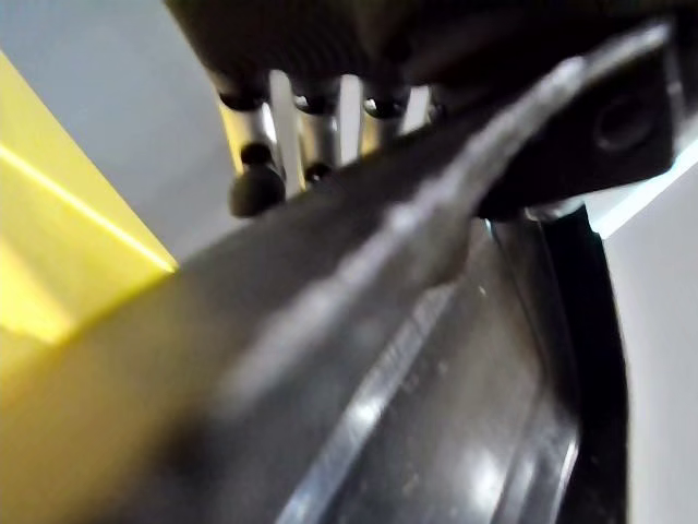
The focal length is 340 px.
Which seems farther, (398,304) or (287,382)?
(398,304)

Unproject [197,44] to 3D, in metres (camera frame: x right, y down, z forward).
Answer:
(-0.028, -0.041, 0.059)

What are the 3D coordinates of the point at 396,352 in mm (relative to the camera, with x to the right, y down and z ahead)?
(12, 22, 109)

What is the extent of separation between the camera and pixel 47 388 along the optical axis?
2.39 inches

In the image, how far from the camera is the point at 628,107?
73 millimetres

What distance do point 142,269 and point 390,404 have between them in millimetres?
95

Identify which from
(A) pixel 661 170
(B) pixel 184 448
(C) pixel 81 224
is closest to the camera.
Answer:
(B) pixel 184 448

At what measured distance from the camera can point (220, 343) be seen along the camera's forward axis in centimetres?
6.8

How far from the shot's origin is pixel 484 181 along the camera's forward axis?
2.87 inches

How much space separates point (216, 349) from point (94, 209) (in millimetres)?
82

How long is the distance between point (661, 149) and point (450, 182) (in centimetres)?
4.8

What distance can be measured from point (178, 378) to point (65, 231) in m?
0.084

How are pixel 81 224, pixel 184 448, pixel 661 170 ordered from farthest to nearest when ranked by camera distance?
pixel 81 224
pixel 661 170
pixel 184 448

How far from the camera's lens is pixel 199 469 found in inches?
2.71

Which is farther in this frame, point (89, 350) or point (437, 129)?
point (437, 129)

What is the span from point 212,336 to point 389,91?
0.338 ft

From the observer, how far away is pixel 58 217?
0.343 ft

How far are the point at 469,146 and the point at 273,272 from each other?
51 millimetres

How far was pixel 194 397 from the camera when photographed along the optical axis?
0.183ft

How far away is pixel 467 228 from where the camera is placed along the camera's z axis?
8.3 cm

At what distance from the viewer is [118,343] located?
0.063 m

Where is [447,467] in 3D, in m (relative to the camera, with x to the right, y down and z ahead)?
(0.033, 0.068, 0.125)
